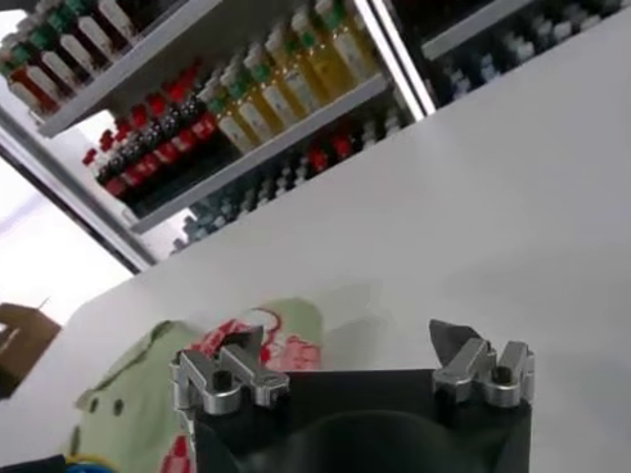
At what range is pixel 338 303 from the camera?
364 mm

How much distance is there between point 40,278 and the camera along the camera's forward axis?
2513 millimetres

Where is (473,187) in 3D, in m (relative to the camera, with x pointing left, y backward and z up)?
(-0.139, -0.367, 0.043)

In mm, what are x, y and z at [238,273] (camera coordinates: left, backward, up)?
(92, -517, -44)

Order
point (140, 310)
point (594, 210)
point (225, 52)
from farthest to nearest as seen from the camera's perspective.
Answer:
1. point (225, 52)
2. point (140, 310)
3. point (594, 210)

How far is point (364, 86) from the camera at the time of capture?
39.43 inches

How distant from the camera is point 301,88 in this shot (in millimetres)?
1046

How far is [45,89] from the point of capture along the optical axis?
1.162 m

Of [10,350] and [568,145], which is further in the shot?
[10,350]

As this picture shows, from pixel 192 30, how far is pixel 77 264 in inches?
65.76

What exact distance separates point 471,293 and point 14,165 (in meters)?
1.261

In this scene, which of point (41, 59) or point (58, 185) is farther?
point (58, 185)

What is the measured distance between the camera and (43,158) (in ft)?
6.564

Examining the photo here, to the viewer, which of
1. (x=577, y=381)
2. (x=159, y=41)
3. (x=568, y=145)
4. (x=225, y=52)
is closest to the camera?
(x=577, y=381)

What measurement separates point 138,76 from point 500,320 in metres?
1.459

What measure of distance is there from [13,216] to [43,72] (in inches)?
57.15

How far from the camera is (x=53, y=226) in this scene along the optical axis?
228.5 centimetres

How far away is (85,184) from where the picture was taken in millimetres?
2085

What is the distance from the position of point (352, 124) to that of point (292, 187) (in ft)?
0.838

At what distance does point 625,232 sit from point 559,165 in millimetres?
92

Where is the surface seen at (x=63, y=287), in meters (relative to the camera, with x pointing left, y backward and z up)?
(1.464, -2.545, -0.296)

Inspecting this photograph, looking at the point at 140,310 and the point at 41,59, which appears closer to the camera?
the point at 140,310

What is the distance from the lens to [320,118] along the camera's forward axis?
1.060 m
